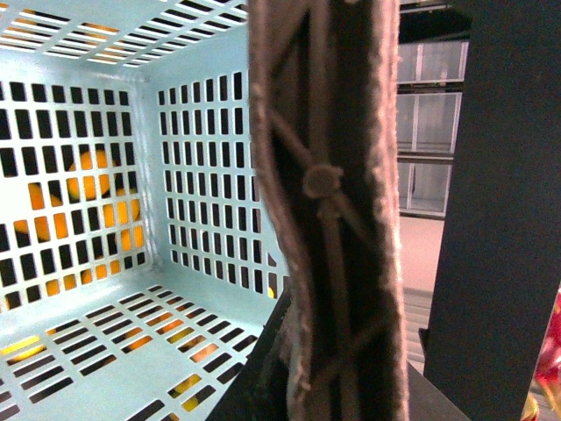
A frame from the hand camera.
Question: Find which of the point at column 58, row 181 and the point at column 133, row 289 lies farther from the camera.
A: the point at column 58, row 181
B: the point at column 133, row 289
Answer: B: the point at column 133, row 289

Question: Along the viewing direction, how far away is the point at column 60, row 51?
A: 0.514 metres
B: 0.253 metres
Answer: B: 0.253 metres

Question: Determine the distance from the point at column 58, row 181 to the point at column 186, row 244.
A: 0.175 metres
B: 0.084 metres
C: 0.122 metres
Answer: C: 0.122 metres

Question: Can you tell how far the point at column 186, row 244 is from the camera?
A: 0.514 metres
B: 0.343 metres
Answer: B: 0.343 metres

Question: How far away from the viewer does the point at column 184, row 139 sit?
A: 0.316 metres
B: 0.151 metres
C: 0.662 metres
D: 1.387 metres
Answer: A: 0.316 metres

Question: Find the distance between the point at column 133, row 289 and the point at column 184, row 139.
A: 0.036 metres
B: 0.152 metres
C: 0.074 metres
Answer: B: 0.152 metres

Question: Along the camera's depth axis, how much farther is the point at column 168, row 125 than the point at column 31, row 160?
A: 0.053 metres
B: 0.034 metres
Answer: A: 0.053 metres

